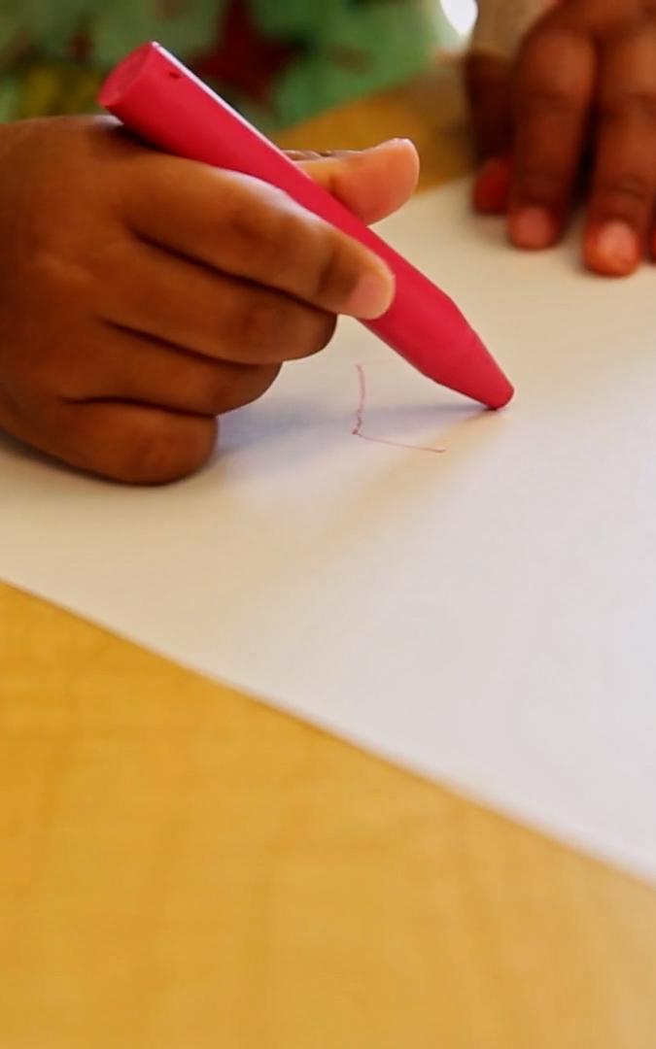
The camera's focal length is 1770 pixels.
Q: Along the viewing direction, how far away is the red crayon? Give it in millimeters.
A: The red crayon lies at roughly 321 mm from the camera.
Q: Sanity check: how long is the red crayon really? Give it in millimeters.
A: The longest visible dimension of the red crayon is 93 mm.
